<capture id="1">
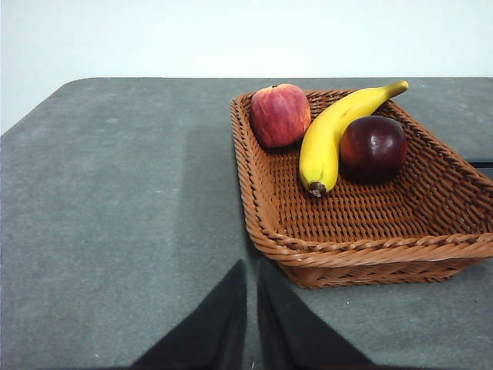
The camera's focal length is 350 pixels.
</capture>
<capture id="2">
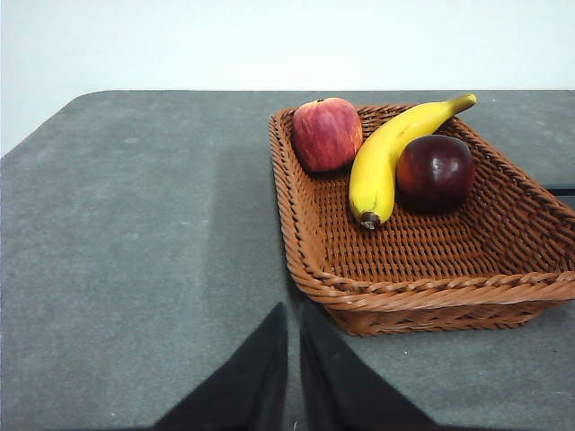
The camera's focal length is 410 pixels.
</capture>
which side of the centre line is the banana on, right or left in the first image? right
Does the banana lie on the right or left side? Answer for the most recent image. right
